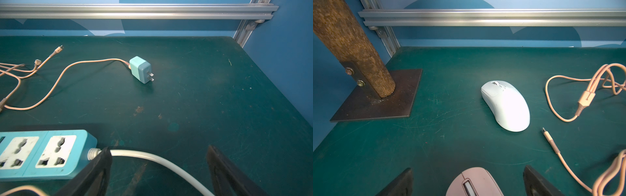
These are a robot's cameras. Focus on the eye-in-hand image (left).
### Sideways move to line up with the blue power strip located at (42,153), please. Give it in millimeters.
That's 141mm to the left.

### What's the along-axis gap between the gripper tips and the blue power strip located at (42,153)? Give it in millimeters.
26mm or so.

